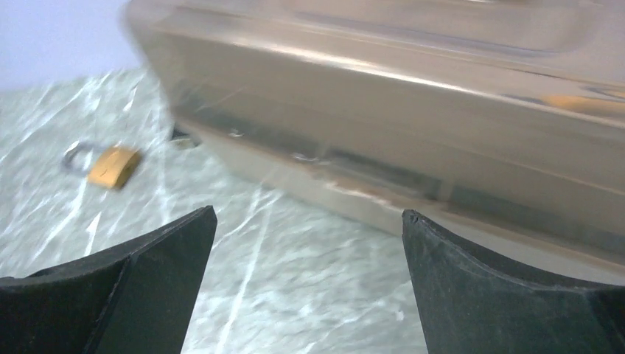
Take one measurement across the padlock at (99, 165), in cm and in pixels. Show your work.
Physical size: about 5.1 cm
Endpoints: (95, 183), (104, 147)
Size in the image = sqrt((104 - 95)^2 + (183 - 147)^2) = 37 px
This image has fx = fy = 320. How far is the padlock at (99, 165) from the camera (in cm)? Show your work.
Distance from the camera = focal length * physical size / size in the image = 320 * 5.1 / 37 = 44.1 cm
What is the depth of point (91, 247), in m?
0.37
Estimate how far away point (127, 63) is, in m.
0.53
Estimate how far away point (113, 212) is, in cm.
39.2
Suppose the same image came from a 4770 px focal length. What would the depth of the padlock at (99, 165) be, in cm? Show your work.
Distance from the camera = focal length * physical size / size in the image = 4770 * 5.1 / 37 = 657.5 cm
